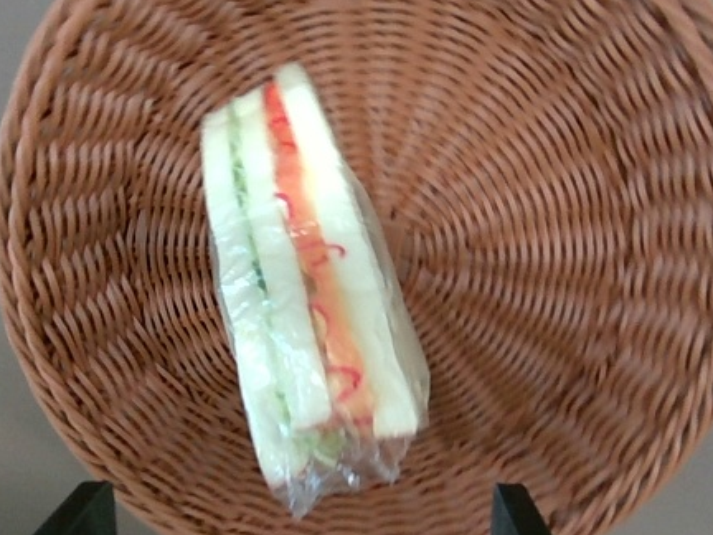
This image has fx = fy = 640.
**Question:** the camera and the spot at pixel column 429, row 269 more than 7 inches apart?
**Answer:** Yes.

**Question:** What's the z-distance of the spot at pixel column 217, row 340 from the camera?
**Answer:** Roughly 11.5 inches.

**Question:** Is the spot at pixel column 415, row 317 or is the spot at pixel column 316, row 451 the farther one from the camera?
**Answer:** The spot at pixel column 415, row 317.

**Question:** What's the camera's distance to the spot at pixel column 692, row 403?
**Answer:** Roughly 9.7 inches.

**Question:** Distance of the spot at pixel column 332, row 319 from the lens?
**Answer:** Roughly 7.5 inches.

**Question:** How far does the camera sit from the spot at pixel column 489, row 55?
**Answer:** Roughly 10.4 inches.

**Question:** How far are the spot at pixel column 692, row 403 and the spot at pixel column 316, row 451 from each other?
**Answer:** Roughly 6.2 inches.

